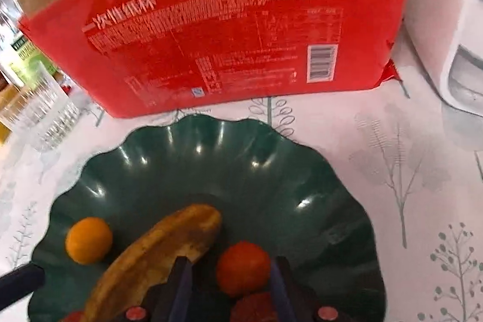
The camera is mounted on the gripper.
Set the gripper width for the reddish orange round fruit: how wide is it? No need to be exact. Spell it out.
Three centimetres.
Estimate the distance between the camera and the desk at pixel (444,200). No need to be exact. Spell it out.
Fourteen centimetres.
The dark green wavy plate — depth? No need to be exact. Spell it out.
Fifteen centimetres.
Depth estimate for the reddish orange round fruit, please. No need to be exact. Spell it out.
Thirteen centimetres.
